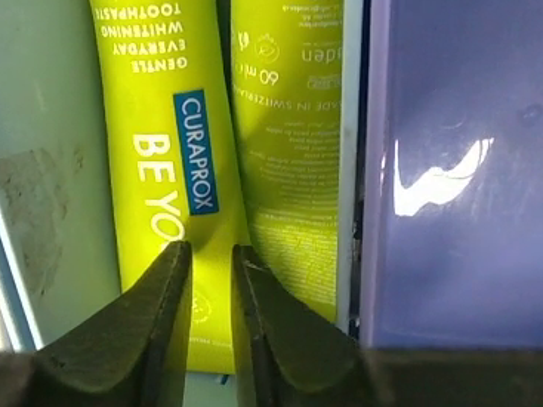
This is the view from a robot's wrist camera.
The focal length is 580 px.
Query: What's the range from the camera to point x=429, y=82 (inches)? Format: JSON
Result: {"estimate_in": 5.9}
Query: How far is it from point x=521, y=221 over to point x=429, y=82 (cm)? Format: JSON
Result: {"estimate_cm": 4.8}
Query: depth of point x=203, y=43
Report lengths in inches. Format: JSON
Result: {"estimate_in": 4.8}
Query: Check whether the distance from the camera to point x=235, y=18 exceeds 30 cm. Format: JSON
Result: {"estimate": false}
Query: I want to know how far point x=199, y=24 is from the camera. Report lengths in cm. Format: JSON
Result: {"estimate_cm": 12.0}
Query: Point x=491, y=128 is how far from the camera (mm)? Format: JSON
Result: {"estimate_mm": 154}
